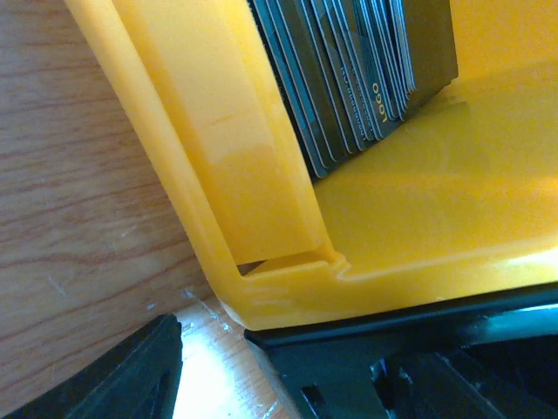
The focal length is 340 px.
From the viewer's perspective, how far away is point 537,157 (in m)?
0.080

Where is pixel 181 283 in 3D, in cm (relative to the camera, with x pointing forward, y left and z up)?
(9.3, 2.6, -2.0)

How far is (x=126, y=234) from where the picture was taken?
0.084 metres

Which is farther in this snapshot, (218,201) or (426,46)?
(426,46)

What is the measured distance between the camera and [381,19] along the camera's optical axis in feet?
0.402

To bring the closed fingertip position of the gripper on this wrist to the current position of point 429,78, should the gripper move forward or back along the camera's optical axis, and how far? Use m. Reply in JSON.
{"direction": "forward", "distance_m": 0.052}

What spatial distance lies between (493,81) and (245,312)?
157mm

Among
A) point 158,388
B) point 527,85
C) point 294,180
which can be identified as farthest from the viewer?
point 527,85

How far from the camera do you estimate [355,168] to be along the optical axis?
0.363 feet

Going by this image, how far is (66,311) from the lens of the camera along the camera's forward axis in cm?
7.8

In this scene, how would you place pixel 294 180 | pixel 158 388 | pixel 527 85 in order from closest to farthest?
pixel 294 180
pixel 158 388
pixel 527 85

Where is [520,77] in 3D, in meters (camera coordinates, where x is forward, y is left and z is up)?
(0.150, -0.109, 0.059)

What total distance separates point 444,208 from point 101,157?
7.8 cm

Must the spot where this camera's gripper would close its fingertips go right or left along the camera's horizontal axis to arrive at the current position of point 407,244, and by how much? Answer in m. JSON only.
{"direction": "right", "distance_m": 0.024}

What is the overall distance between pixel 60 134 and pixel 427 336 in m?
0.087

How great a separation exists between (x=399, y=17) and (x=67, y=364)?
15.2 centimetres

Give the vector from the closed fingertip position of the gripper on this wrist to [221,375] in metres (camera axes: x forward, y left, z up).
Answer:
(0.008, 0.018, -0.015)

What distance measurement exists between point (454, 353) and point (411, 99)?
105 mm

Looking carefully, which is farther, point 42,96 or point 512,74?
point 512,74

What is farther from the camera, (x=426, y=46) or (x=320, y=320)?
(x=426, y=46)

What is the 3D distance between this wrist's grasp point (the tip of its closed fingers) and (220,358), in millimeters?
22

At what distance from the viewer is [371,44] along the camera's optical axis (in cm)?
12.2

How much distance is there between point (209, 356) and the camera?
0.328ft

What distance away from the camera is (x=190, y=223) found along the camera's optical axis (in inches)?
2.54

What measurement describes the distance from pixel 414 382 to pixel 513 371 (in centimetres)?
1.9

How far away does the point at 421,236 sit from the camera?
0.218 ft

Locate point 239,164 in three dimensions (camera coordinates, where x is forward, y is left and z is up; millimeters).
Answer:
(61, 7, 8)
